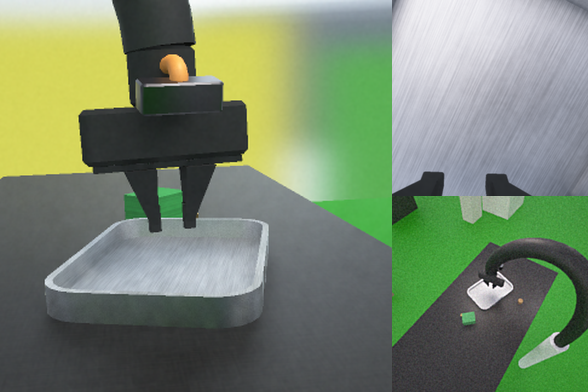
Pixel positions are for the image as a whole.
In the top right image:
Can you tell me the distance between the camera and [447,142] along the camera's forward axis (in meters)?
0.149

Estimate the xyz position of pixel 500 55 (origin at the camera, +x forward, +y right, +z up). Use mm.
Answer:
(142, 7, 26)

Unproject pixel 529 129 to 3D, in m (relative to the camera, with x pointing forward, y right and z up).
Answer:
(0.151, 0.025, -0.021)

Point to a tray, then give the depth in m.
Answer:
(481, 98), 0.146 m

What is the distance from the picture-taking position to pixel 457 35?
13.8 cm

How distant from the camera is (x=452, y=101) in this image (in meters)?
0.145

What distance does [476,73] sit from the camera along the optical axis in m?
0.143

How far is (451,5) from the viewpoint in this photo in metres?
0.135

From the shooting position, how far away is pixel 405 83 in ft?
0.463

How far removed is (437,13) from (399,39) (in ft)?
0.090

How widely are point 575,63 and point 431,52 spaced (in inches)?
3.51

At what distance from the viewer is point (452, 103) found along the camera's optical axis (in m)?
0.145

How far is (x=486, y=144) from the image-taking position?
0.496ft
